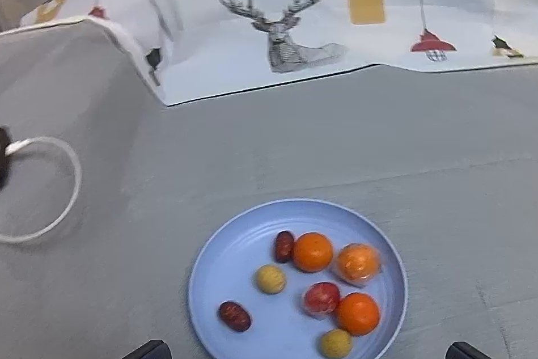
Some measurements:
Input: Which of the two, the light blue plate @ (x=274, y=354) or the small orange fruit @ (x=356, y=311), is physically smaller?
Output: The small orange fruit
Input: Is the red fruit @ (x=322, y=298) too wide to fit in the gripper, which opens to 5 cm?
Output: No
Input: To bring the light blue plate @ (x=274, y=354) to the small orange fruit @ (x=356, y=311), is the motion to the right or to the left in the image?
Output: Right
